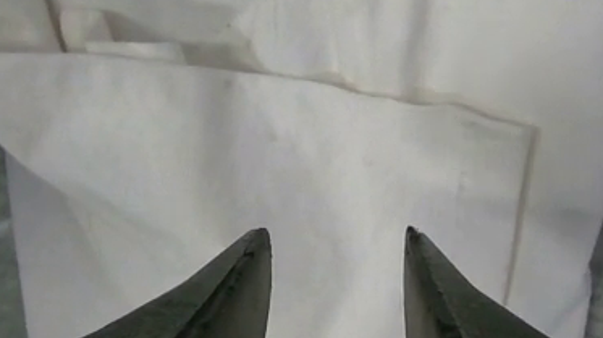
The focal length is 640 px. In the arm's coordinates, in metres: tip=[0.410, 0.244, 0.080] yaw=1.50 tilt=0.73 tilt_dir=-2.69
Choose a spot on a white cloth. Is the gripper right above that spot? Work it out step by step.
White cloth: at (335, 16)
Going straight down, the gripper lands at: (413, 185)
Gap right in the image ~ -0.024 m
Gap up in the image ~ 0.050 m
Image right, in the arm's axes = (cos(yaw), sin(yaw)) = (cos(1.50), sin(1.50)) = (0.071, 0.997)
Image up, in the arm's axes = (-sin(yaw), cos(yaw)) = (-0.997, 0.071)
Move = gap right * image right + gap up * image up = -0.024 * (0.071, 0.997) + 0.050 * (-0.997, 0.071) = (-0.052, -0.020) m
New position = tip + move = (0.410, 0.244) + (-0.052, -0.020) = (0.358, 0.224) m
Length of the move = sqrt((-0.052)**2 + (-0.020)**2) = 0.056 m
Lined up (within 0.02 m)? 0.056 >= 0.02, so no
